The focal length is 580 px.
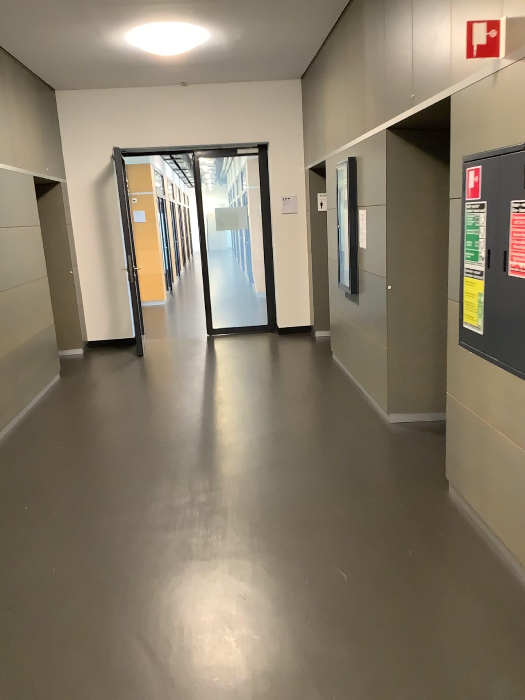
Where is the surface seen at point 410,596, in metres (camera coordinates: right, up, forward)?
(0.61, -1.04, 2.39)

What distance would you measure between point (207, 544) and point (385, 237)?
7.85 feet

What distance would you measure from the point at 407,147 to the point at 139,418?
287cm

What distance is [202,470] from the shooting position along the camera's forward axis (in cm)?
369

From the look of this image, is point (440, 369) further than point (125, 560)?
Yes

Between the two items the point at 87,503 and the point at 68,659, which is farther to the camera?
the point at 87,503

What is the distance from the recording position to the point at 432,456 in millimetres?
3721

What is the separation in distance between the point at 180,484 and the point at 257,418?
119 centimetres

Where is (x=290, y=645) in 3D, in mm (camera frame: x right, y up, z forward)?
(106, -1129, 2170)

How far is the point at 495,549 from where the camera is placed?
8.70 ft

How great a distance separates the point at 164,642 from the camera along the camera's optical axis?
2219mm

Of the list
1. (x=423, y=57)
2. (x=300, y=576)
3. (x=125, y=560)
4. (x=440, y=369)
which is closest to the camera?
(x=300, y=576)

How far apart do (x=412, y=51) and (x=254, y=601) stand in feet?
9.57

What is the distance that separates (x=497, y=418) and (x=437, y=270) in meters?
1.79

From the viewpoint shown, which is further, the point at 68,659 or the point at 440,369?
the point at 440,369

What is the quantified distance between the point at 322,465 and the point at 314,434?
1.71ft

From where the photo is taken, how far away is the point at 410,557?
8.71 ft

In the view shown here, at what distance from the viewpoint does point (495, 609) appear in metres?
2.30

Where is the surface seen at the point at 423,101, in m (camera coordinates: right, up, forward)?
(0.84, 1.24, 2.99)

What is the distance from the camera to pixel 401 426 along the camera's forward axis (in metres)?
4.26

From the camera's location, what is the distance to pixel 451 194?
2.70m

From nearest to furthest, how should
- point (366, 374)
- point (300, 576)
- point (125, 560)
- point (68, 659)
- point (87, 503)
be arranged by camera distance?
1. point (68, 659)
2. point (300, 576)
3. point (125, 560)
4. point (87, 503)
5. point (366, 374)

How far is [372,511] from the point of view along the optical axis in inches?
121
